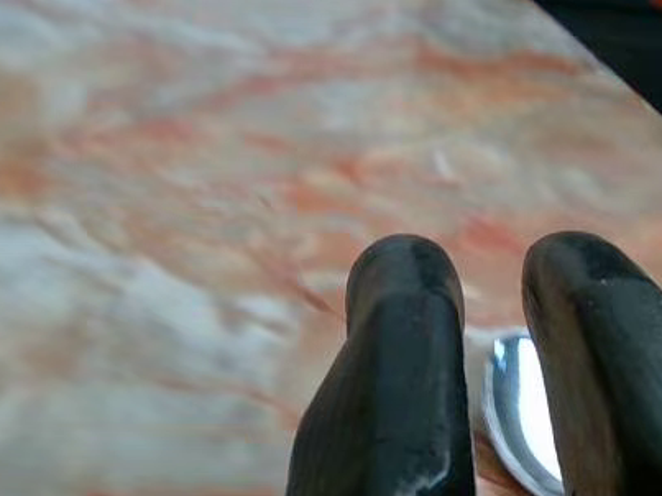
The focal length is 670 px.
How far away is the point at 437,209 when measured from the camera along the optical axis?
312 mm

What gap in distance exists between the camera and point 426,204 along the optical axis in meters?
0.315

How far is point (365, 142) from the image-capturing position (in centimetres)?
36.7

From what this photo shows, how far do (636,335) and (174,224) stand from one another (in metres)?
0.243

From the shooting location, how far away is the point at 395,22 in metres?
0.563

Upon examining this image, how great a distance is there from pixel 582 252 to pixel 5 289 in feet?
0.715

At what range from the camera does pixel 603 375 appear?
0.209 feet

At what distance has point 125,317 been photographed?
0.781 feet

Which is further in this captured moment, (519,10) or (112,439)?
(519,10)

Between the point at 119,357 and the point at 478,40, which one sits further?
the point at 478,40

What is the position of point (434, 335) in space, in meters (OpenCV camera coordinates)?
(0.011, 0.010, 0.070)

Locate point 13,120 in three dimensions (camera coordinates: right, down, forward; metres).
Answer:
(-0.159, -0.064, 0.358)

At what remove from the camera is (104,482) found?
0.183 meters

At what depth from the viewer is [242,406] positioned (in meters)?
0.206

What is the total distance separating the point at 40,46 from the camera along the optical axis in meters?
0.448

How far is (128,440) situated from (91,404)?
0.75 inches

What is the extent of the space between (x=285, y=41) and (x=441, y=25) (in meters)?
0.153

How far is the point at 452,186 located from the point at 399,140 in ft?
0.180

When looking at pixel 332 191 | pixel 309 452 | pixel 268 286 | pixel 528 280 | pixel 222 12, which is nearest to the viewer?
pixel 309 452

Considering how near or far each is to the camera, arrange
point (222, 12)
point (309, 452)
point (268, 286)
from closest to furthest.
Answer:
point (309, 452), point (268, 286), point (222, 12)

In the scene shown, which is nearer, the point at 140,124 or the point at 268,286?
the point at 268,286

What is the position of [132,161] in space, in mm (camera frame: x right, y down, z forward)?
(-94, -40, 331)

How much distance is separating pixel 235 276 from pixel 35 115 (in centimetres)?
17.6
